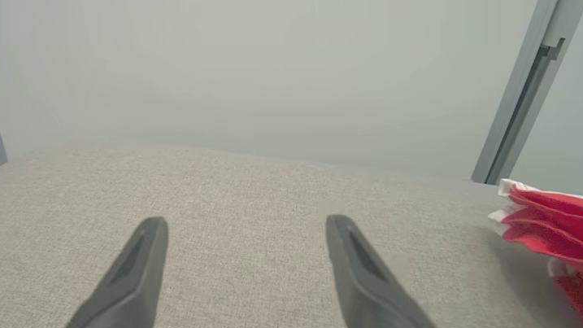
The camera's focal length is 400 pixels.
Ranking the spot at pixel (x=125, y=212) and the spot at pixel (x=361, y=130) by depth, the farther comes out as the spot at pixel (x=361, y=130).
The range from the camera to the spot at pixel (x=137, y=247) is 0.087 m.
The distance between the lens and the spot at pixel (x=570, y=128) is 0.732 m.
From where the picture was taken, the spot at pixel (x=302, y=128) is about 0.740 m away.
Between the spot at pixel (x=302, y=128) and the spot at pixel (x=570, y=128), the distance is 0.461 m.
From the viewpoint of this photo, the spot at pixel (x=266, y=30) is 0.673 m away.
